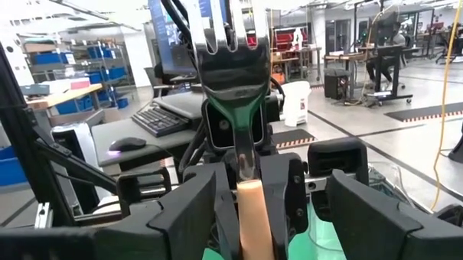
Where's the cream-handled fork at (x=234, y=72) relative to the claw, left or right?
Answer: left
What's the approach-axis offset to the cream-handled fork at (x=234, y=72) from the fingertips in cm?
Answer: 1.7
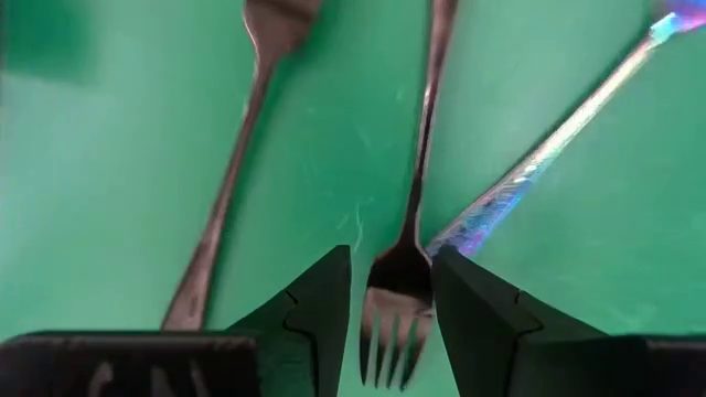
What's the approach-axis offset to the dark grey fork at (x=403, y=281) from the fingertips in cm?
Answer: 2.4
